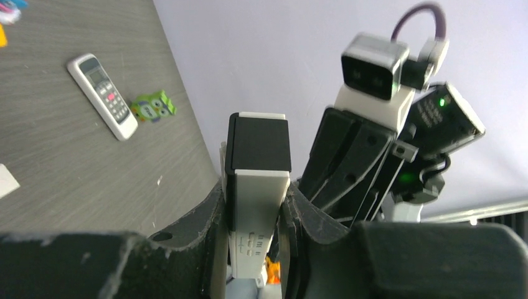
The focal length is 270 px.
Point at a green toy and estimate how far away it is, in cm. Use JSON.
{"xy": [154, 106], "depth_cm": 48.8}
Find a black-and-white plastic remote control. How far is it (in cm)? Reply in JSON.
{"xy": [104, 99], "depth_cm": 40.8}
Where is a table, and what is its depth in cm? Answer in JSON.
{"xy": [62, 174], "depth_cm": 32.9}
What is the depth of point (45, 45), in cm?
35.0
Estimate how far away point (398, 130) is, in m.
0.209
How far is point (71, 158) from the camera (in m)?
0.346
